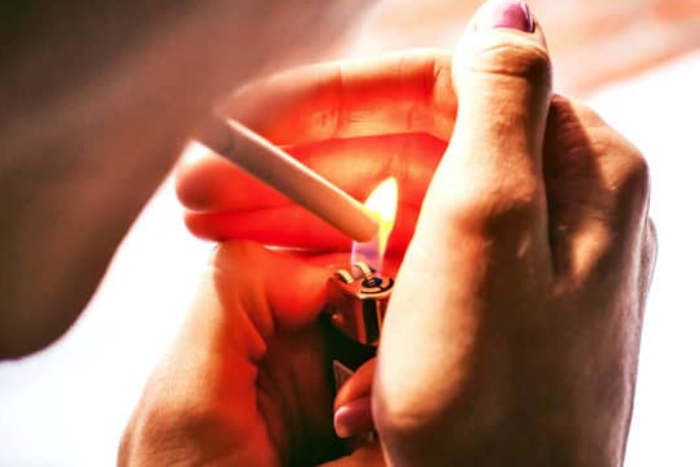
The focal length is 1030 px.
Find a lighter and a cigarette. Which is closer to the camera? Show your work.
Lighter: pixel (362, 293), depth ≈ 25.7 cm
Cigarette: pixel (288, 176), depth ≈ 23.4 cm
Compare the depths: 23.4 < 25.7
Closer: cigarette
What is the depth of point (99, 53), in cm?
16.4
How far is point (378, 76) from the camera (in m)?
0.304
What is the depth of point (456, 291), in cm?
22.3
